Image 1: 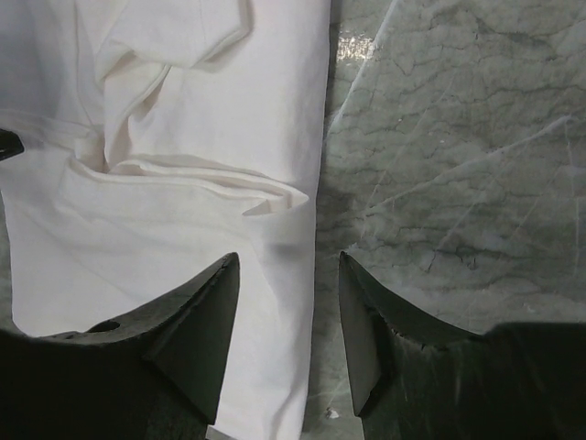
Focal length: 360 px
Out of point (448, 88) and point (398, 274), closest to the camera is point (448, 88).
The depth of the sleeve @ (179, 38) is 0.170 metres.
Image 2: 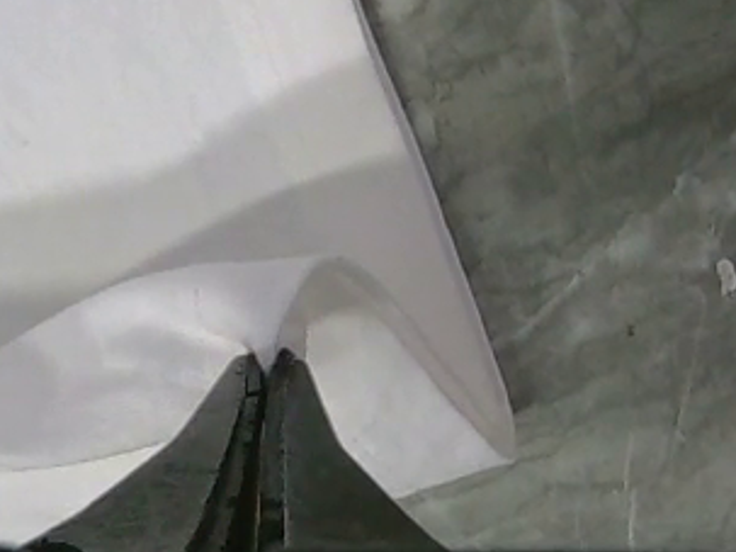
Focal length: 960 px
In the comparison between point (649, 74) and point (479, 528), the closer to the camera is point (649, 74).
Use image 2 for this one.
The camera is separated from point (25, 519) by 0.248 metres.
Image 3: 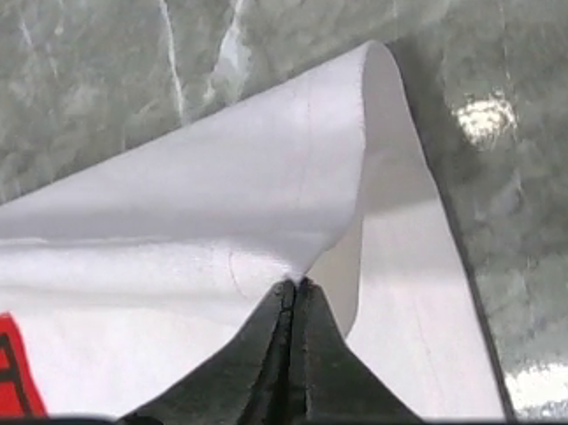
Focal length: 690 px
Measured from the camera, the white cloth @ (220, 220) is 0.234 metres away.
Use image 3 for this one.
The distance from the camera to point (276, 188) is 0.221 metres.
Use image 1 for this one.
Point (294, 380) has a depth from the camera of 0.202 metres.
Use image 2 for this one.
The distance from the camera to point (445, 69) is 0.182 metres.
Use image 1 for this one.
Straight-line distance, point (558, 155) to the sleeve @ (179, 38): 0.176 metres.
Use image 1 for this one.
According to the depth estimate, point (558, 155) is 0.146 metres from the camera.
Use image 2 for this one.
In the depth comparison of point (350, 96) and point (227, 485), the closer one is point (227, 485).
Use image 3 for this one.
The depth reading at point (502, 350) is 0.203 metres.
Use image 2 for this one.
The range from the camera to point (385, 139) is 0.189 metres.
